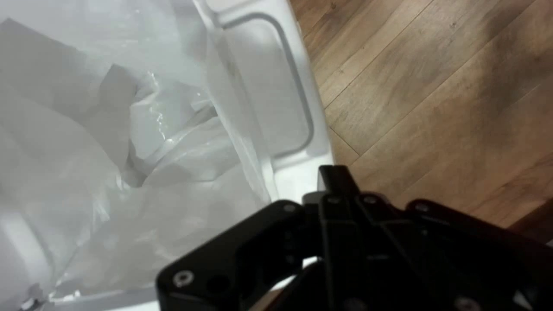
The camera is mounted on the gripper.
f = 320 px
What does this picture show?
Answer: A black gripper is in front of a white plastic container lined with a translucent white bag, with a wood-look floor beside it.
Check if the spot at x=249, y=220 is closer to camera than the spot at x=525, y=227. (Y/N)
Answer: Y
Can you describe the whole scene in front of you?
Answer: On the left is a white plastic container, like a bin, with a crumpled, translucent white bag lining it. A brown wood-look floor with visible plank seams fills the upper right. My black gripper, with some visible screws, reaches in from the bottom edge and covers part of the container's rim.
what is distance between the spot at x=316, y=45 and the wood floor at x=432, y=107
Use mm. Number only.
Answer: 310
